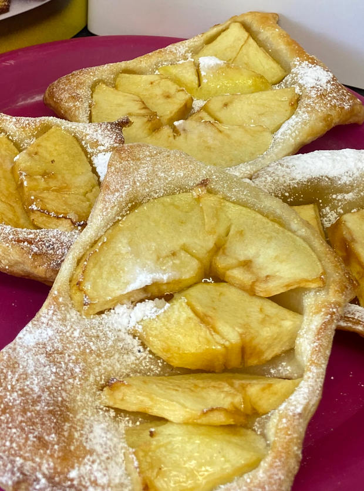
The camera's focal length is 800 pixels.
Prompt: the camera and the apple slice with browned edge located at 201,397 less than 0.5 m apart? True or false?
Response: True.

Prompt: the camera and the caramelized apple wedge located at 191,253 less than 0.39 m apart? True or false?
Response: True.

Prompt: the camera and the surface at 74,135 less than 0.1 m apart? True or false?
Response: False.

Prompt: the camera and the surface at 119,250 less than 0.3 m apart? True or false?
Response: True.

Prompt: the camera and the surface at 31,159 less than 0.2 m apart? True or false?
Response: False.

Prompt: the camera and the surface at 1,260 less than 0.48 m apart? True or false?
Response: True.

